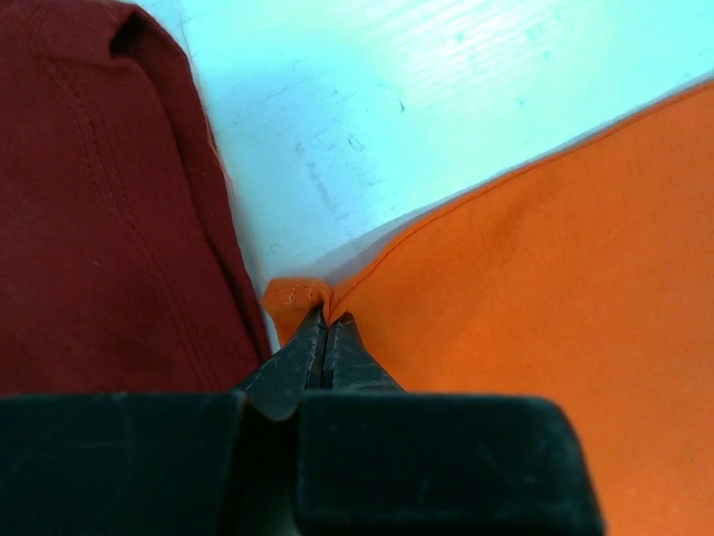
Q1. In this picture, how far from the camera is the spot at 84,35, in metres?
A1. 0.113 metres

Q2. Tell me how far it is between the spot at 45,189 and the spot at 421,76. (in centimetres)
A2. 11.6 centimetres

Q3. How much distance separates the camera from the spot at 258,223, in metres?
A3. 0.140 metres

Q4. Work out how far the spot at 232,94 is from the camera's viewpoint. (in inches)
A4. 5.0 inches

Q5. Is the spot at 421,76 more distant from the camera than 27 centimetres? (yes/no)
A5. no

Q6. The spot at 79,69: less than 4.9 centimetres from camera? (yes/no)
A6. no

